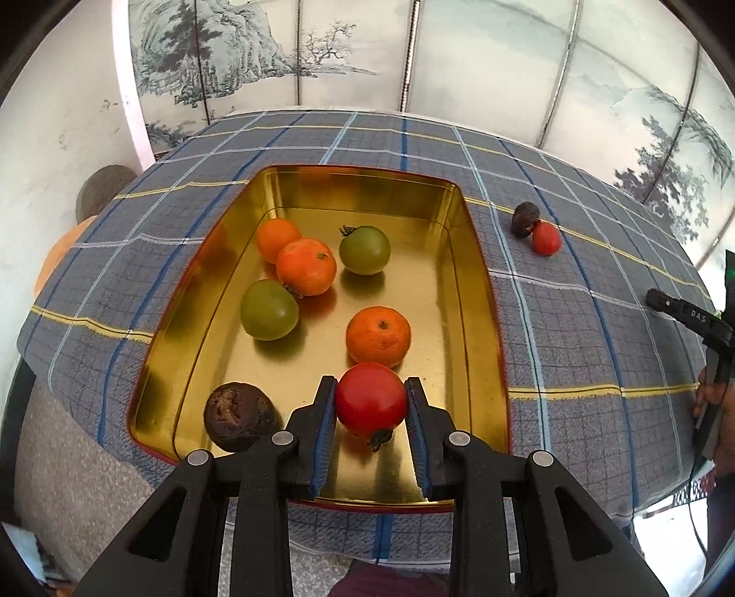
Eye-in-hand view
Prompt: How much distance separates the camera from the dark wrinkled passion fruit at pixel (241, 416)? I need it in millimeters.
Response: It's 122mm away.

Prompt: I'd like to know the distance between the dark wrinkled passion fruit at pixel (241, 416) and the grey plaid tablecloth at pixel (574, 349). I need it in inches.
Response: About 9.5in apart.

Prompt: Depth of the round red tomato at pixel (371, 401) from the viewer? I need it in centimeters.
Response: Around 9.6cm.

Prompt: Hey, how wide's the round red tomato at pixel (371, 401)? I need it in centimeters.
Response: Just about 2.8cm.

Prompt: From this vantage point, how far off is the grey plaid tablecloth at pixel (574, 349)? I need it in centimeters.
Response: Its depth is about 18.5cm.

